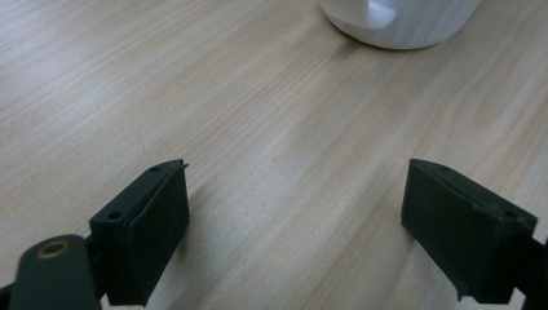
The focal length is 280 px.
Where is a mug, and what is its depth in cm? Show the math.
Pixel: (393, 23)
Opposite edges: (334, 24), (463, 24)
Apparent size = 463 − 334 = 129 px
True size ≈ 6.6 cm
Distance = focal length × true size ÷ apparent size = 280 × 6.6 ÷ 129 = 14.3 cm
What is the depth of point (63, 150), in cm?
11.7
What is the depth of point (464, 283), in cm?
6.8
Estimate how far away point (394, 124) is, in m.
0.126
